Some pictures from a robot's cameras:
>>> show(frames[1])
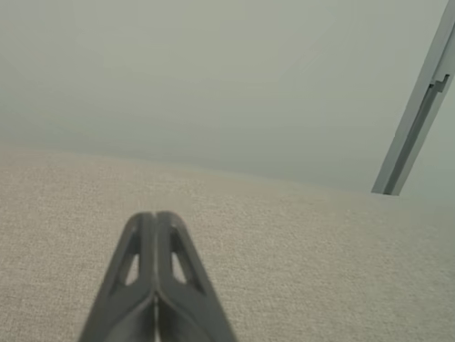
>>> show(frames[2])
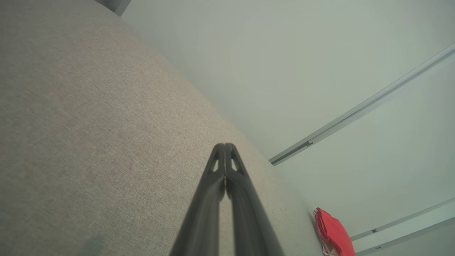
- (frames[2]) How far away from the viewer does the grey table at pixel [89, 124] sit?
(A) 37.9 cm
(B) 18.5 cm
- B
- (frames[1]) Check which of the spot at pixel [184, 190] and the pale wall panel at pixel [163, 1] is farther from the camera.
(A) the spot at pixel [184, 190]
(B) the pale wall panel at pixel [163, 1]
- B
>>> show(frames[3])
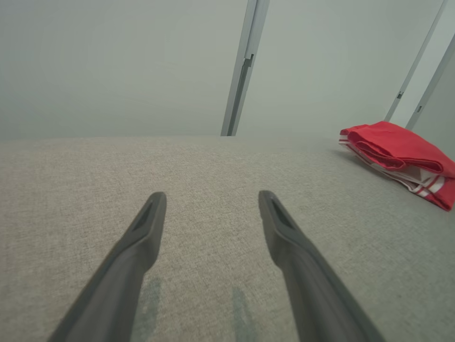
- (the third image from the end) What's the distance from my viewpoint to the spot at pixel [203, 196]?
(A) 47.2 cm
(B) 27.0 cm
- A
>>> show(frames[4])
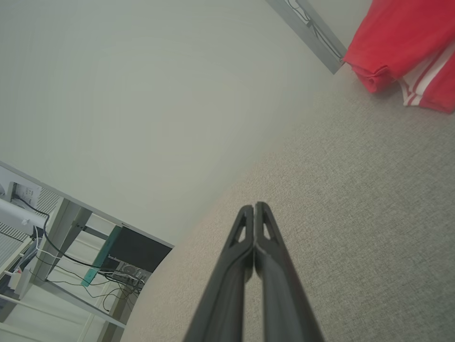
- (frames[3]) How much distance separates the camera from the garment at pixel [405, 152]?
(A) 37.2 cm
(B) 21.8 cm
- A
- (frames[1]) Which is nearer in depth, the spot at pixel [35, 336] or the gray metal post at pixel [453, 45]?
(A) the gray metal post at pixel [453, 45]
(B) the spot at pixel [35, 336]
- B
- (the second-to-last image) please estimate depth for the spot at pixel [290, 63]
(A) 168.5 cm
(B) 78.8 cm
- B
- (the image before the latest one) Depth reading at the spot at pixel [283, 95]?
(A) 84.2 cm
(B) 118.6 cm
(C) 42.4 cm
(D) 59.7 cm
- A
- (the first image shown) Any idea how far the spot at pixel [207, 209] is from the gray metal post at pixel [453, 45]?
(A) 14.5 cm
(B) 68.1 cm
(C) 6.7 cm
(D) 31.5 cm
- B
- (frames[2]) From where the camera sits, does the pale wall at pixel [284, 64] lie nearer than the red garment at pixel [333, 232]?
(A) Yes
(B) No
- B
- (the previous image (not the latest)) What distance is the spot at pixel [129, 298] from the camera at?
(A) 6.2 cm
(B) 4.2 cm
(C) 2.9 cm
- A
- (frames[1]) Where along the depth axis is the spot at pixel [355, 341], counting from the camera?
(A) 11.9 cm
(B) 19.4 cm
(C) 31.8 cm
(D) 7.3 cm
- C
